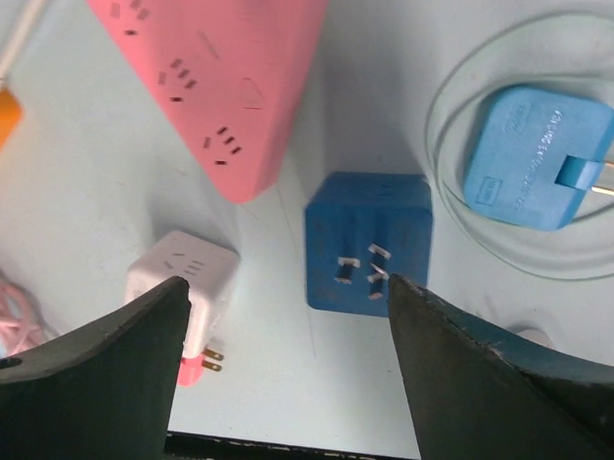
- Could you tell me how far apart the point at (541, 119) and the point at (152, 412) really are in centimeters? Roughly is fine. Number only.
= 20
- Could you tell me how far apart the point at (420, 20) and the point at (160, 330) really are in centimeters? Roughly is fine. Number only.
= 19
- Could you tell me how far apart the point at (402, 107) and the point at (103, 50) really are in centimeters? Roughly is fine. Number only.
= 19
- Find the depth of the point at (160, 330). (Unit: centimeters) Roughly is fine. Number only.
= 11
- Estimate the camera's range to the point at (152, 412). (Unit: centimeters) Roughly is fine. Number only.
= 11
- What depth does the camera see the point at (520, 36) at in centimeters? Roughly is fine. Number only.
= 20
